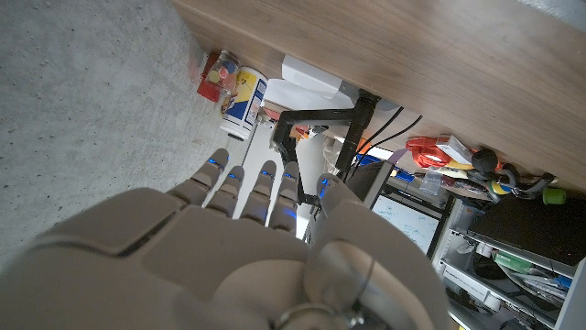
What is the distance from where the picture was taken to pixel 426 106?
1.287ft

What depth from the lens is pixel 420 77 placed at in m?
0.322

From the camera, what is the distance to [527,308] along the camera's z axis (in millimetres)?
1352

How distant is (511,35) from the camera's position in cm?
20.8

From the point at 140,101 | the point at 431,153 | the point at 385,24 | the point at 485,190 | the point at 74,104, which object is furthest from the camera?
the point at 485,190

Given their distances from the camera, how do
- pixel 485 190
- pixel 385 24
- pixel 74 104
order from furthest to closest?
pixel 485 190
pixel 74 104
pixel 385 24

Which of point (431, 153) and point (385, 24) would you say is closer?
point (385, 24)

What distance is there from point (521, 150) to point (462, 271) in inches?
78.70

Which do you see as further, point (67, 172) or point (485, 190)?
point (485, 190)

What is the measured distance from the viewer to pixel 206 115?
91.6cm

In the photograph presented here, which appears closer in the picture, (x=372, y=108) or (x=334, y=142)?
(x=372, y=108)

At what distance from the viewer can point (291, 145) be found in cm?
63.5

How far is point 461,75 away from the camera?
11.23 inches

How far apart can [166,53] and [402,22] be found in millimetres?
575

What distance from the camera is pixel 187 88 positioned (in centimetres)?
70.3

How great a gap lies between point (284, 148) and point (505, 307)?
2.051 meters

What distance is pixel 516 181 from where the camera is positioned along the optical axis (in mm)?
579

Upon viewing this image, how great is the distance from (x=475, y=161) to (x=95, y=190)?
3.179 ft

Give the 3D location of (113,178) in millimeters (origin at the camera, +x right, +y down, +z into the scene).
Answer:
(-456, 20, 526)

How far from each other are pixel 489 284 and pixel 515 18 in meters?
2.229

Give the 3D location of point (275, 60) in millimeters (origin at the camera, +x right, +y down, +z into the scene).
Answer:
(-38, -276, 557)

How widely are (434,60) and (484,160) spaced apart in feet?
1.365

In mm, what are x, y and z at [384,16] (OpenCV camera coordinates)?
(116, -172, 247)
